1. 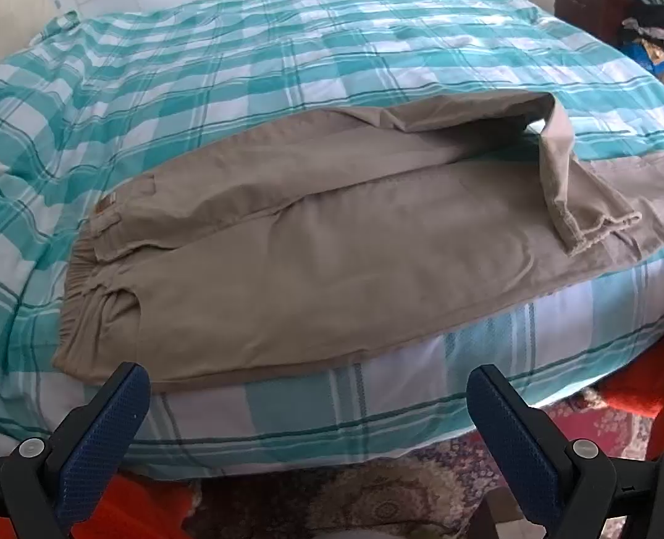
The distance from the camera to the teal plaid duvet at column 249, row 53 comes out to 30.3 in.
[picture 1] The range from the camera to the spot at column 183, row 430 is 12.4 in.
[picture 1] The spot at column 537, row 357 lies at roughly 12.7 in from the camera.
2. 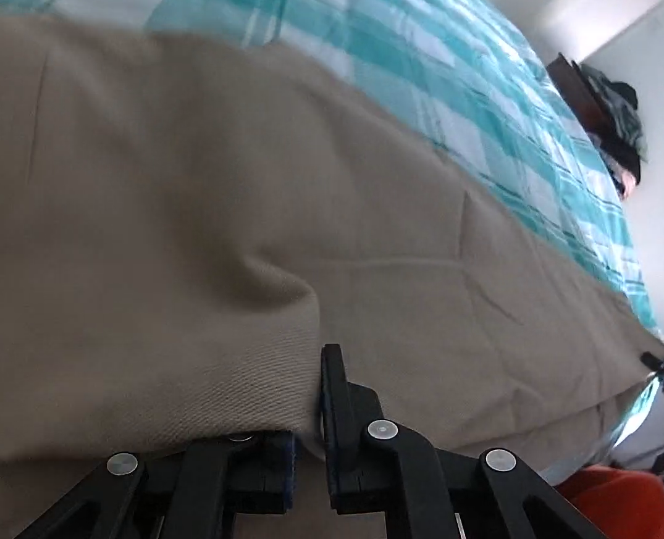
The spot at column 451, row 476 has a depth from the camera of 2.8 in.
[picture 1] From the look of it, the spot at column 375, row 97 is 22.4 in from the camera.
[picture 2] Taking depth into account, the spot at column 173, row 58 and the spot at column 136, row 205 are 4.1 in apart.
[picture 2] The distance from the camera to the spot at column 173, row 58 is 7.1 in.
